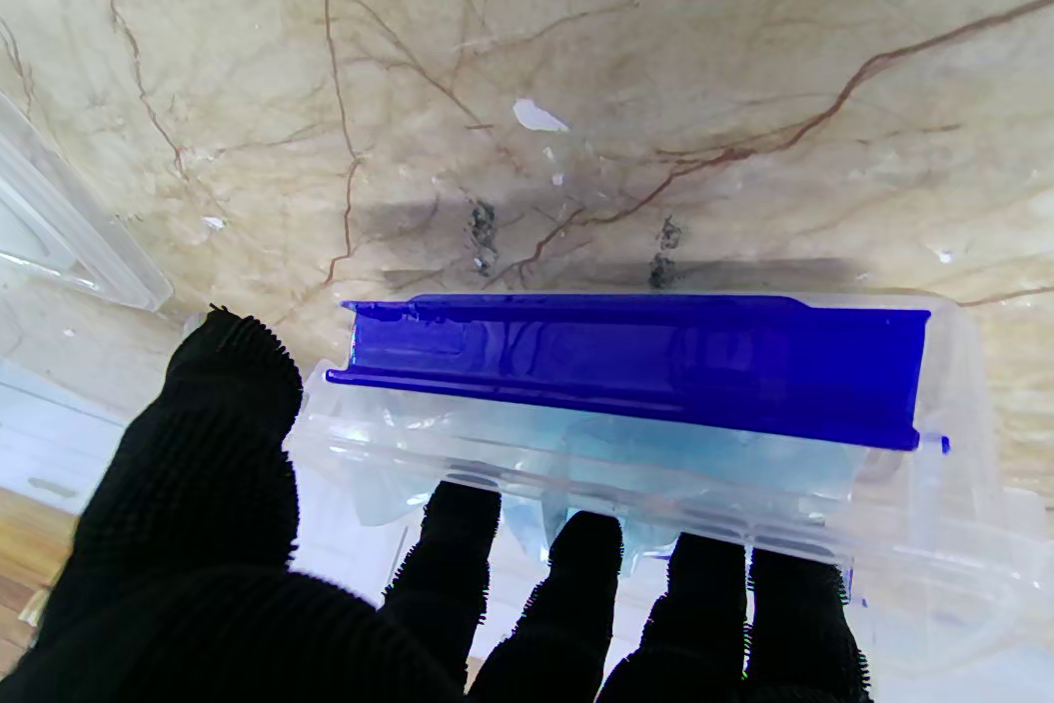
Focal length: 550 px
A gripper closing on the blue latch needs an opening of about 0.028 m.
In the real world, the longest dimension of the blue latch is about 0.141 m.
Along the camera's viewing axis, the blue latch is 0.122 m out.
